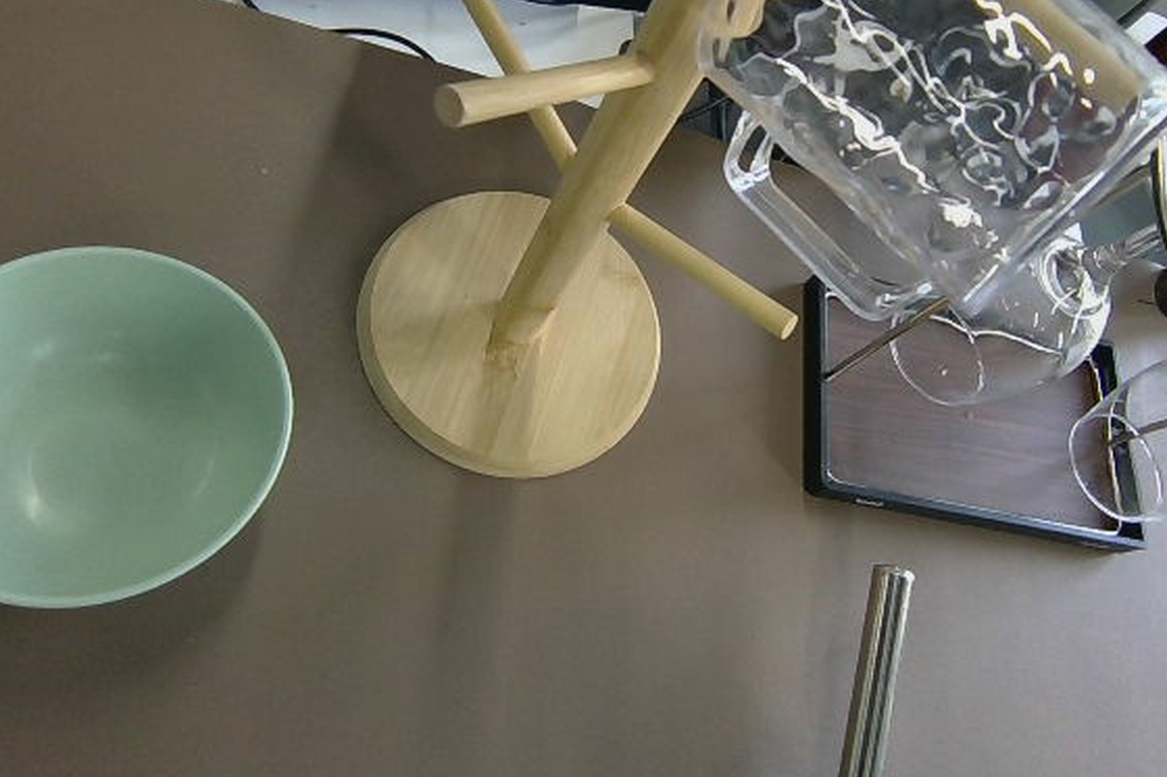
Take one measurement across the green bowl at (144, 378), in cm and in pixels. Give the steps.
Physical size: about 12.8 cm
Edges: (144, 253), (144, 590)
Apparent size = 590 - 253 = 337 px
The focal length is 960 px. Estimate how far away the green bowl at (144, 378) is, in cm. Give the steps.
Depth = focal length * physical size / apparent size = 960 * 12.8 / 337 = 36.5 cm
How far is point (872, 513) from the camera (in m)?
0.512
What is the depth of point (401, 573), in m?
0.412
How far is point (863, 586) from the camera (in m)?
0.492
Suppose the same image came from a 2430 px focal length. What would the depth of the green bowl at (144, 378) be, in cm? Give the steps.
Depth = focal length * physical size / apparent size = 2430 * 12.8 / 337 = 92.3 cm
